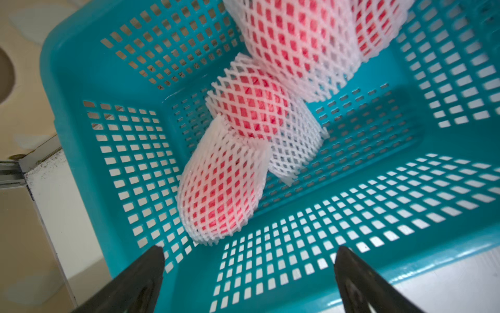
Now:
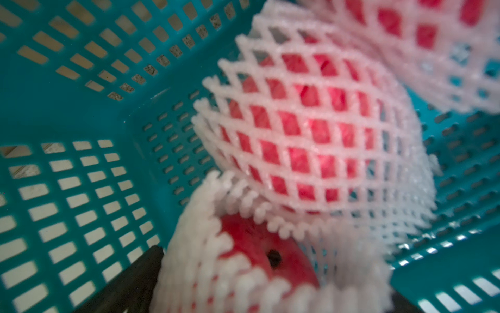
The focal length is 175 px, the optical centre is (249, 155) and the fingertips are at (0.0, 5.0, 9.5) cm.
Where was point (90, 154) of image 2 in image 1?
[146, 117]
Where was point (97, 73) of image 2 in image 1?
[156, 74]
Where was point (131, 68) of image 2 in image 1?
[173, 73]
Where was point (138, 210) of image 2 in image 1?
[168, 151]
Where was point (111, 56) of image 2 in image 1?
[164, 66]
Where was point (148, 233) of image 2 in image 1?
[172, 164]
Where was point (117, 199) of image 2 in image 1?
[159, 142]
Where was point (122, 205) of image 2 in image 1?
[160, 146]
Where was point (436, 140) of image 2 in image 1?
[331, 123]
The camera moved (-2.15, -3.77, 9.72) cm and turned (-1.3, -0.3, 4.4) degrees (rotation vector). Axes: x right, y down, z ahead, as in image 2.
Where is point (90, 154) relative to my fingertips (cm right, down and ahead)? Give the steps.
Match in image 1: (146, 117)
Lens distortion: small
Without the rotation = (146, 117) rotated by (1.3, 0.3, -4.4) degrees = (144, 121)
Shift in x = 144 − 90 = 54 px
Pixels from centre = 144 − 249 = -105 px
Depth = (focal length × move right − pixels from centre × move ahead) ÷ shift = (175 × (-2.15) − (-105) × 9.72) ÷ 54 = (-376.25 − (-1020.6)) ÷ 54 = 644.35 ÷ 54 = 11.9 cm
Right of the camera = (x − centre x) × depth ÷ focal length = (90 − 249) × 11.9 ÷ 175 = -10.8 cm
Down from the camera = (y − centre y) × depth ÷ focal length = (154 − 155) × 11.9 ÷ 175 = -0.1 cm
From the fingertips = (right, down, depth) − fingertips = (-10.8, -0.1, 11.9) − (0.0, 5.0, 9.5) = (-10.8, -5.1, 2.4) cm
Between the fingers? no
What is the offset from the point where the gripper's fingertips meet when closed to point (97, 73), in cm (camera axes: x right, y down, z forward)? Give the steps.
Match in image 1: (156, 74)
Lens distortion: small
Without the rotation = (156, 74) rotated by (1.3, 0.3, -4.4) degrees = (150, 77)
Shift in x = 150 − 97 = 53 px
Pixels from centre = 150 − 249 = -99 px
Depth = (focal length × move right − pixels from centre × move ahead) ÷ shift = (175 × (-2.15) − (-99) × 9.72) ÷ 53 = (-376.25 − (-962.28)) ÷ 53 = 586.03 ÷ 53 = 11.1 cm
Right of the camera ≈ -9.7 cm
Down from the camera ≈ -4.9 cm
From the fingertips = (right, down, depth) − fingertips = (-9.7, -4.9, 11.1) − (0.0, 5.0, 9.5) = (-9.7, -9.9, 1.6) cm
Between the fingers? no
